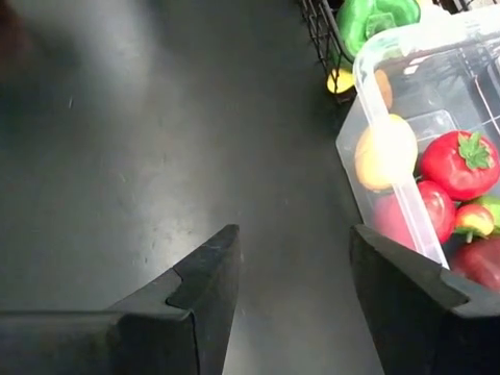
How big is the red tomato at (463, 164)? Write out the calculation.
Real size ≈ 6.8 cm
Opposite edges: (432, 141), (493, 186)
Size in the image = √((493 − 432)² + (186 − 141)²) = 76 px
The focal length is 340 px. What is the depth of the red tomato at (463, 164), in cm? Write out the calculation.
Depth = focal length × real size ÷ size in the image = 340 × 6.8 ÷ 76 = 30.4 cm
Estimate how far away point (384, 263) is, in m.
0.081
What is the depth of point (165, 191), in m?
0.348
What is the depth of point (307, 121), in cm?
37.6
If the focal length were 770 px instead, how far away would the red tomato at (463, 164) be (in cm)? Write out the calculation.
Depth = focal length × real size ÷ size in the image = 770 × 6.8 ÷ 76 = 68.9 cm
